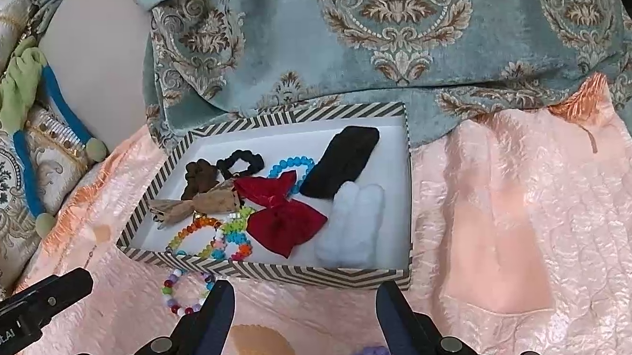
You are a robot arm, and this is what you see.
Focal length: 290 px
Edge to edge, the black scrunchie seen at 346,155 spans 4.8 centimeters.
